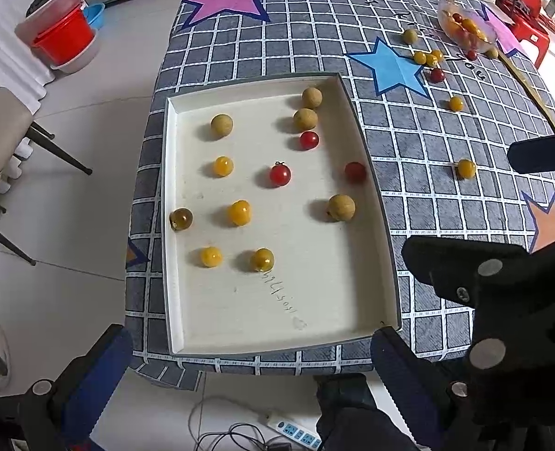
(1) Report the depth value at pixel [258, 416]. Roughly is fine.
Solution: 71 cm
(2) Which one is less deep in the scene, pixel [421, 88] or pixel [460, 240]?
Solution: pixel [460, 240]
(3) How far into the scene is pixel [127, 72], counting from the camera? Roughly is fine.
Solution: 109 cm
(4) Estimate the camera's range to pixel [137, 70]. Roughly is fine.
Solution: 109 cm
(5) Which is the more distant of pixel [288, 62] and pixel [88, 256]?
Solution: pixel [88, 256]
